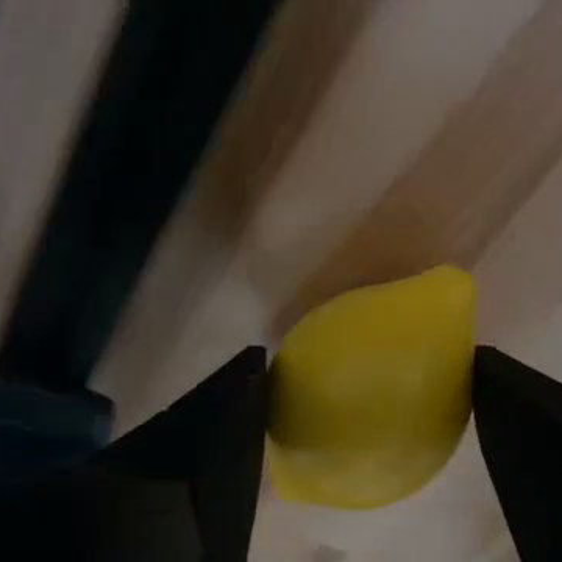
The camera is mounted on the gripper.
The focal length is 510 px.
> whats the distance gripper tips -> the small yellow lemon-shaped toy at (x=372, y=387)
(Unit: metres) Answer in JSON.
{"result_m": 0.02}
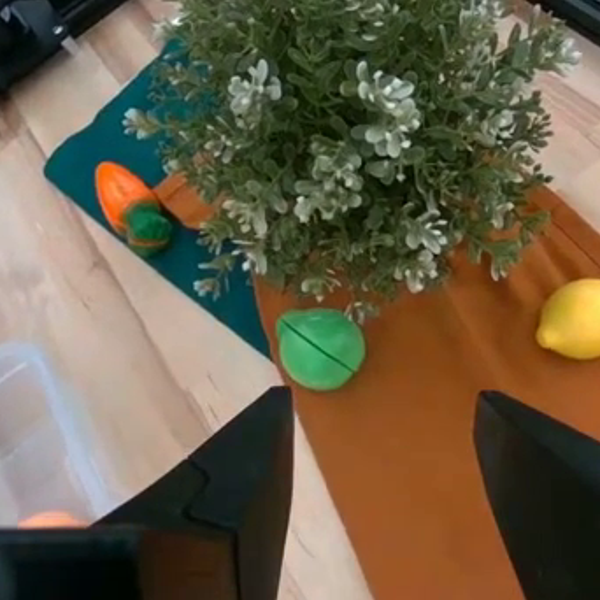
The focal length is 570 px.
> whats the distance gripper tips -> the carrot
(Unit: metres) Answer in JSON.
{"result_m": 0.37}
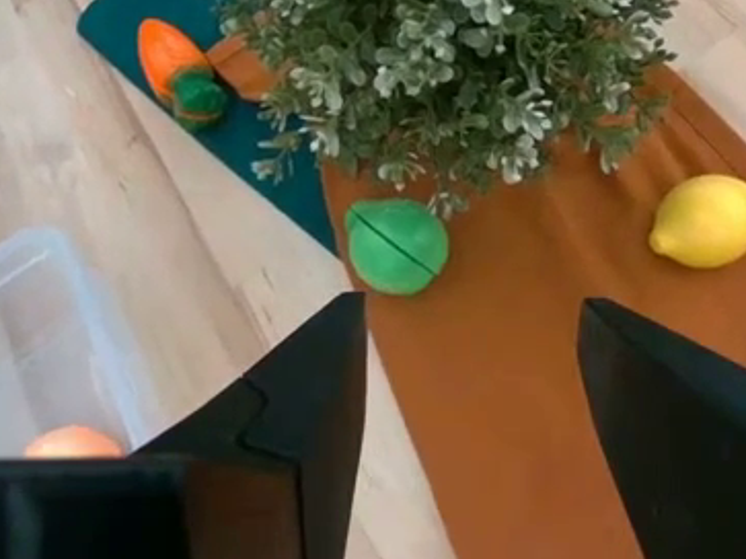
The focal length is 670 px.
> whats the distance gripper tips -> the cloths at (x=549, y=391)
(Unit: metres) Answer in JSON.
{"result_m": 0.23}
